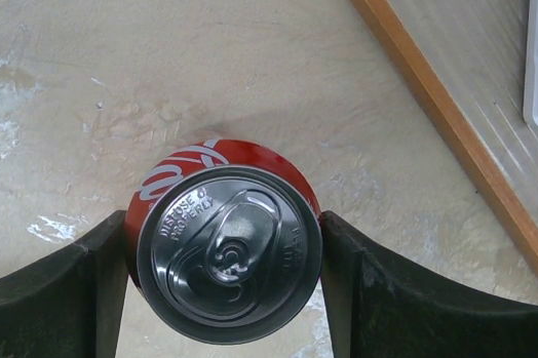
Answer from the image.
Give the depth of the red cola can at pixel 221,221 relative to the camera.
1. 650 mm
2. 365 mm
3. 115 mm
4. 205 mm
3.
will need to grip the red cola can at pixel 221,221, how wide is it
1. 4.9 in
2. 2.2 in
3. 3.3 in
2.
